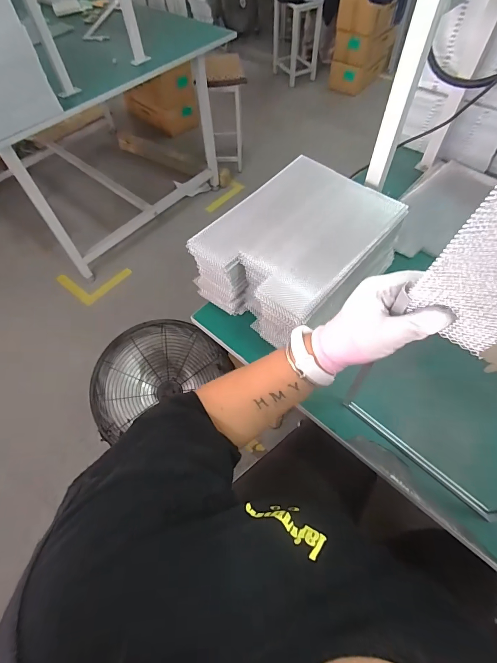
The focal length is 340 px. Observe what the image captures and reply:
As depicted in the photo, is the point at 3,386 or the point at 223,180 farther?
the point at 223,180

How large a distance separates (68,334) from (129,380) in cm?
124.8

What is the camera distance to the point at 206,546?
239 mm

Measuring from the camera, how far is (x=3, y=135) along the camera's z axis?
1056mm

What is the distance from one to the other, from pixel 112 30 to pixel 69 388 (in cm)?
177.4

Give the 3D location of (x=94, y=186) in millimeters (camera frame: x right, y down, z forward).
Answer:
(-960, -905, 2118)

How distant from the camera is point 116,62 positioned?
1332 millimetres

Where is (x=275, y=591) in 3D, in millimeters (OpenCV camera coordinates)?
(18, 178, 233)

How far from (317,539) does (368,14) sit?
9.473ft

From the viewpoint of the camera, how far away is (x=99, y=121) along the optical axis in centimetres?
233.2

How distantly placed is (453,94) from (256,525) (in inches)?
38.40

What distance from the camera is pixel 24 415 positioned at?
1.811 m

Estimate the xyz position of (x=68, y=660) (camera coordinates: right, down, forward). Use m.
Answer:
(-0.083, 0.153, 0.158)

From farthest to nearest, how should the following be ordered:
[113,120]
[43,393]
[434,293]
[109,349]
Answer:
1. [113,120]
2. [43,393]
3. [109,349]
4. [434,293]

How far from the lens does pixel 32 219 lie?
1961 mm

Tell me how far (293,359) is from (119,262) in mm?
1597

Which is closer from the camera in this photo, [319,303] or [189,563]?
[189,563]

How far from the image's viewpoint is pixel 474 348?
0.303 m

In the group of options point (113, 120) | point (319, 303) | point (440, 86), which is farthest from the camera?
point (113, 120)

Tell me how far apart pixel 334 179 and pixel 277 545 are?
64.3cm

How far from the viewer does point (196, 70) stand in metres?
1.536

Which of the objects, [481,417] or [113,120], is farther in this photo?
[113,120]

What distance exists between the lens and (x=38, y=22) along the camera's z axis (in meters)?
1.025
